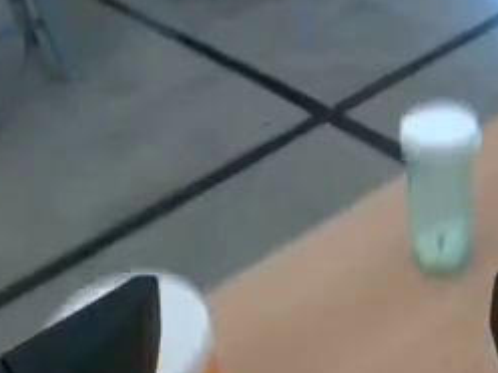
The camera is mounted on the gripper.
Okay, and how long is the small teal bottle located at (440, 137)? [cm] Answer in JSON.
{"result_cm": 6.8}
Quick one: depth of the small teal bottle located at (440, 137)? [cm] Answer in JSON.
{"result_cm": 21.9}
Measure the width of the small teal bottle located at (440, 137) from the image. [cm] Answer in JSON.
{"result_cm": 2.3}
